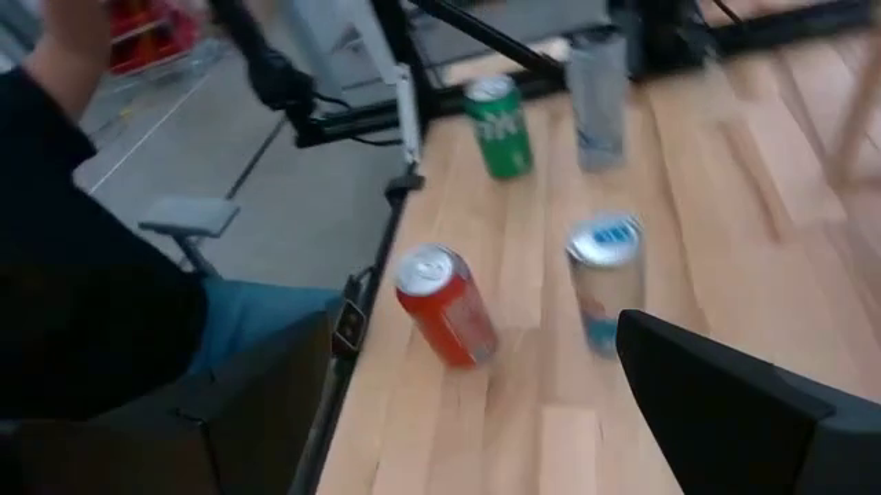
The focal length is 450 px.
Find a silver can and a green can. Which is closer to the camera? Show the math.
Silver can: pixel (598, 81), depth ≈ 46.5 cm
Green can: pixel (493, 107), depth ≈ 51.4 cm
Compare the depths: 46.5 < 51.4
Closer to the camera: silver can
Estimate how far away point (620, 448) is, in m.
0.344
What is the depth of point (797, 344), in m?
0.349
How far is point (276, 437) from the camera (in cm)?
7.9
